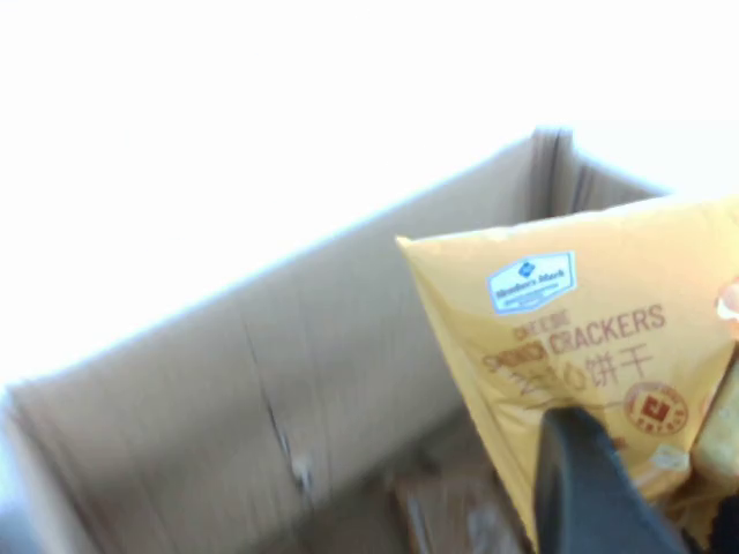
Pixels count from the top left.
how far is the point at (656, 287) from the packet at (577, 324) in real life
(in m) 0.013 m
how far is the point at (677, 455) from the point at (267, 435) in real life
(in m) 0.235 m
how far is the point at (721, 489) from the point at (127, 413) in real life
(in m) 0.211 m
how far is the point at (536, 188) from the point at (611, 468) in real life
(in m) 0.284 m
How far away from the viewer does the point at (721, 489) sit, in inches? 4.0 in
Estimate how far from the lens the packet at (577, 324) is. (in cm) 10.6 cm
